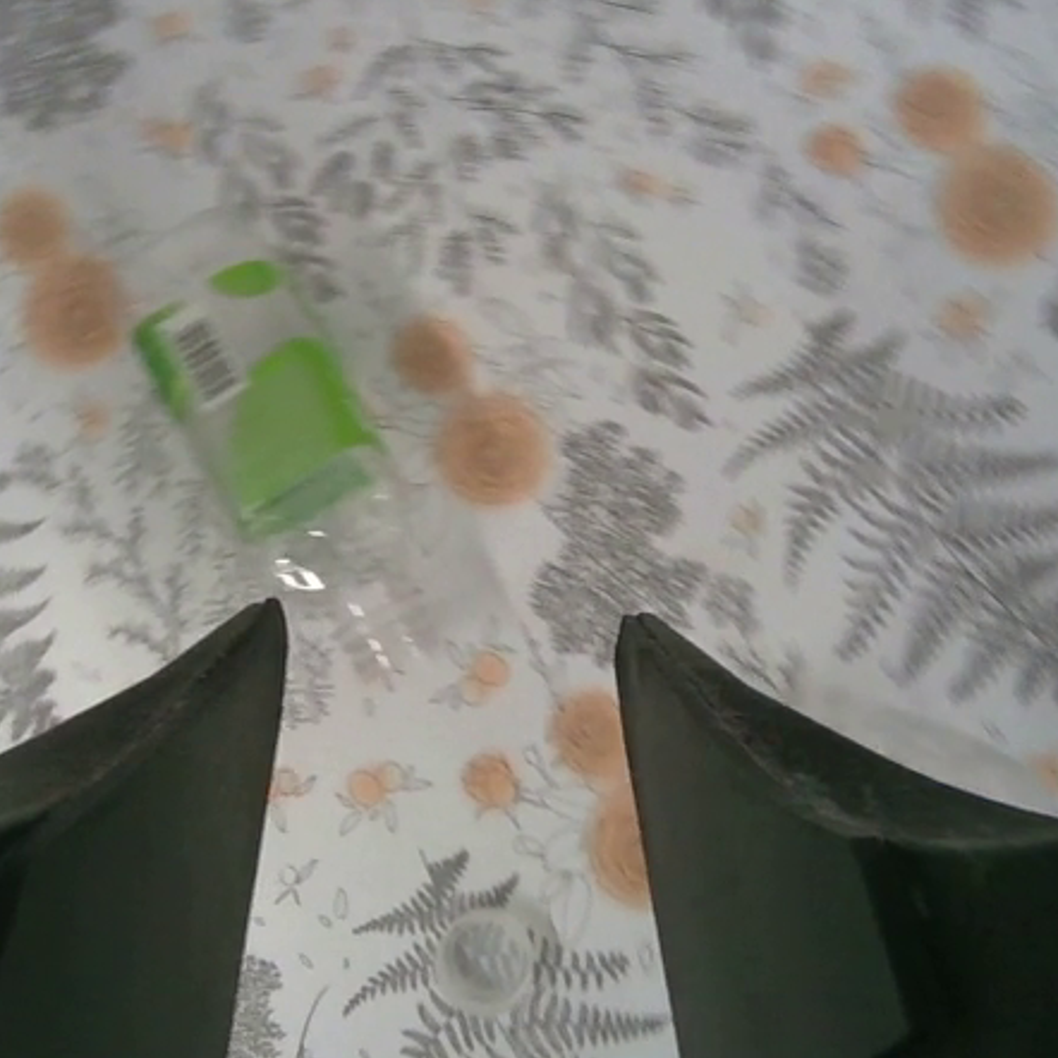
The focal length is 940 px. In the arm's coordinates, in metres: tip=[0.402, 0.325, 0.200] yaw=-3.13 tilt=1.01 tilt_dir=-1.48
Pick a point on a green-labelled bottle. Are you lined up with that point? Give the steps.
Green-labelled bottle: pixel (278, 432)
Spot straight below the gripper: (523, 639)
Gap right in the image ≈ -0.072 m
Gap up in the image ≈ 0.062 m
Image right, in the arm's axes = (cos(yaw), sin(yaw)) = (cos(-3.13), sin(-3.13)) = (-1.000, -0.012)
Image up, in the arm's axes = (-sin(yaw), cos(yaw)) = (0.012, -1.000)
Move = gap right * image right + gap up * image up = -0.072 * (-1.000, -0.012) + 0.062 * (0.012, -1.000) = (0.073, -0.061) m
New position = tip + move = (0.402, 0.325) + (0.073, -0.061) = (0.475, 0.264) m
Distance to move = sqrt(0.073^2 + (-0.061)^2) = 0.095 m
Lined up (within 0.02 m)? 0.095 >= 0.02, so no
